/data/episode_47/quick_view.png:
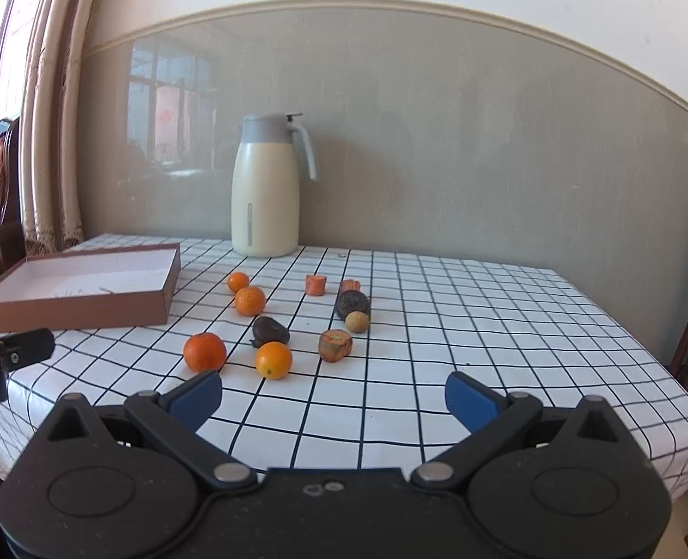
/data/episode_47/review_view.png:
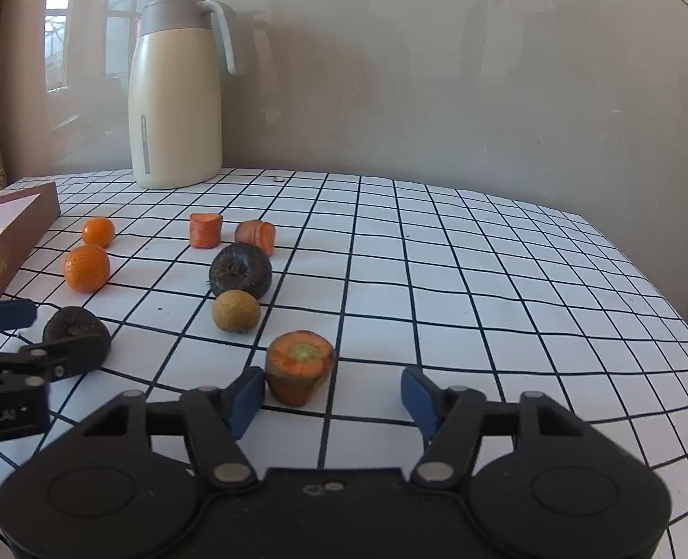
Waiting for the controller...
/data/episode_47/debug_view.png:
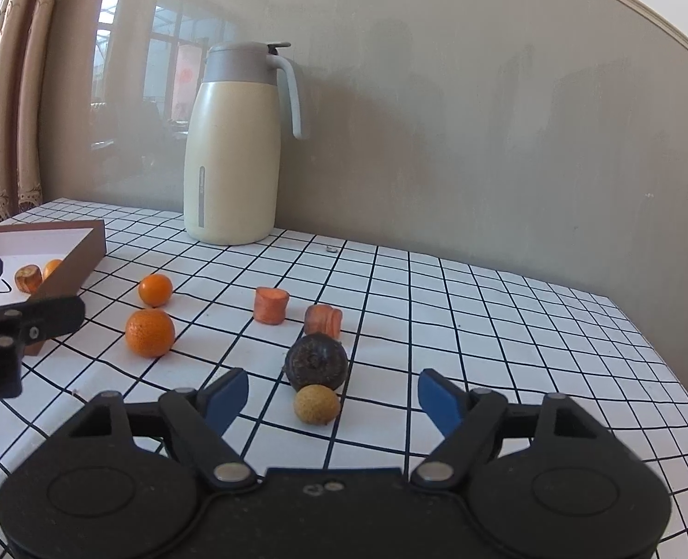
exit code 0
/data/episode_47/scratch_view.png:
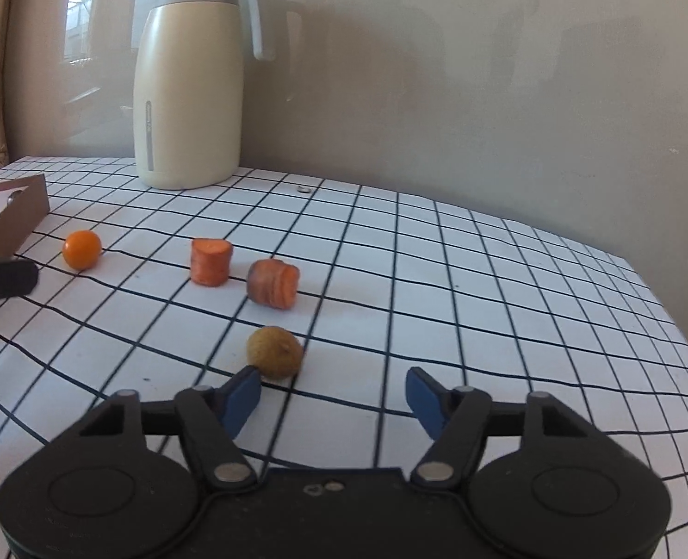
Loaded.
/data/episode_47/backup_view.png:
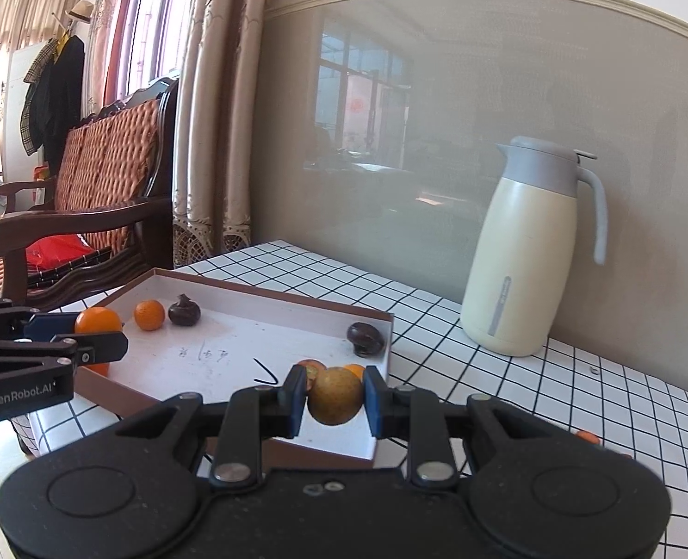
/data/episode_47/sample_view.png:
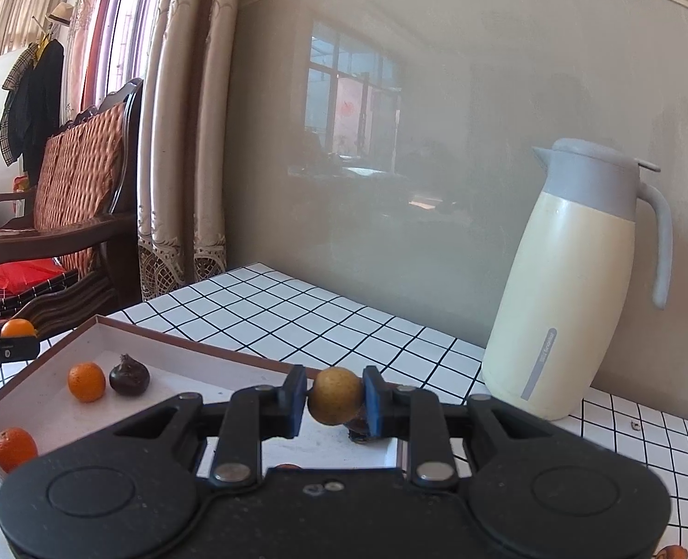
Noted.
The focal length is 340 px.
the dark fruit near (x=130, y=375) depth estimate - 10.6 inches
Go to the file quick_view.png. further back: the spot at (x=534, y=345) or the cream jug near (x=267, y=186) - the cream jug near (x=267, y=186)
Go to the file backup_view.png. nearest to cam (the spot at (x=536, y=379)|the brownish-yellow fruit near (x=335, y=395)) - the brownish-yellow fruit near (x=335, y=395)
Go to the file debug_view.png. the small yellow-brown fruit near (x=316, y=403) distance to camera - 7.7 inches
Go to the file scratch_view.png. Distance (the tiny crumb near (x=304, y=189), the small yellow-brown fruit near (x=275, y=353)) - 10.5 inches
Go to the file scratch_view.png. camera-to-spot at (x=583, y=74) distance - 12.3 inches
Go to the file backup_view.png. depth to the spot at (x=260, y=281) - 21.6 inches
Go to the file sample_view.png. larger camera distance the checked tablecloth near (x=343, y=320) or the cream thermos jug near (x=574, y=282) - the checked tablecloth
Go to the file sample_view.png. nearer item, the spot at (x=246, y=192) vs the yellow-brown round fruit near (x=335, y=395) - the yellow-brown round fruit near (x=335, y=395)
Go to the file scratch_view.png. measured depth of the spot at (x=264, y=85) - 15.6 inches
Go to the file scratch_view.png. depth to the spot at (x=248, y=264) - 9.9 inches
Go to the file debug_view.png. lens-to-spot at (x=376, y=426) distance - 8.3 inches
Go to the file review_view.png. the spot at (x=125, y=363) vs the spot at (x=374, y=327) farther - the spot at (x=374, y=327)
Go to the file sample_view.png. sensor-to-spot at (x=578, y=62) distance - 11.3 inches
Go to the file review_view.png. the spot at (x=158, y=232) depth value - 12.0 inches
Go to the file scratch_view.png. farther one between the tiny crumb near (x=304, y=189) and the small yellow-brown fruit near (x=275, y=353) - the tiny crumb
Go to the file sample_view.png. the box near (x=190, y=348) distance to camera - 11.9 inches
